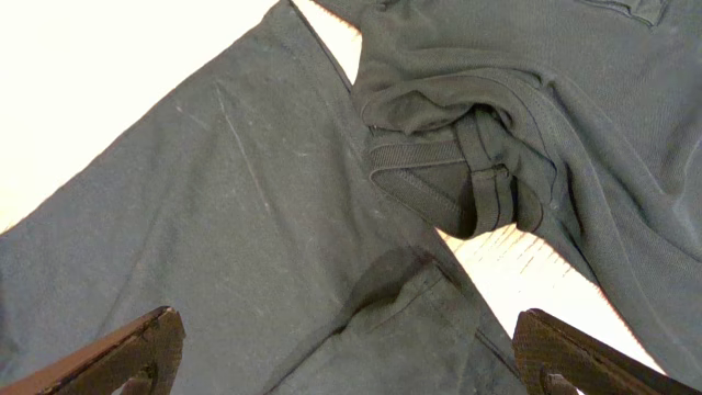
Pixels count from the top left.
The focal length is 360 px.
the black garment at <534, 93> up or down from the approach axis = up
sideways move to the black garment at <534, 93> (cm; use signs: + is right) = 10.3
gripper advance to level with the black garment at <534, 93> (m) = 0.132
